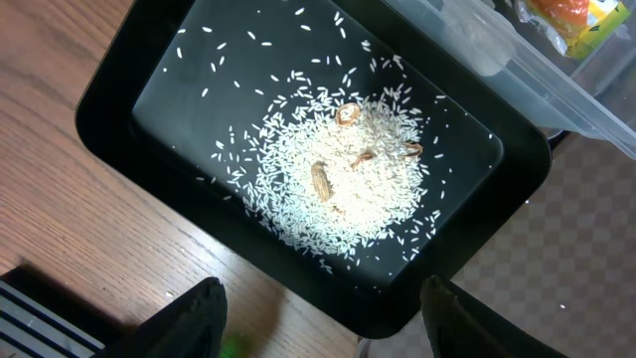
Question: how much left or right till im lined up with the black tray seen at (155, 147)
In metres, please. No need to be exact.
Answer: Best guess: 0.13 m left.

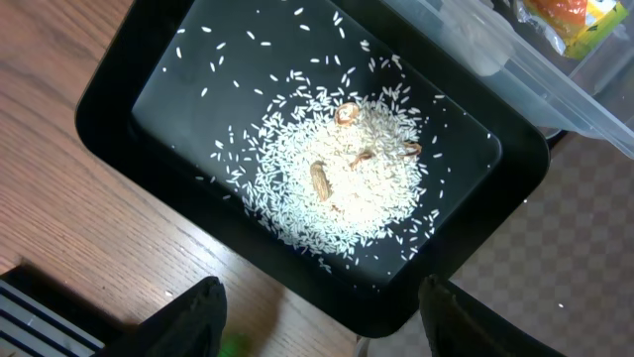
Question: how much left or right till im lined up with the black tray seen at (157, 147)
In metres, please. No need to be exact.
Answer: Best guess: 0.13 m left.

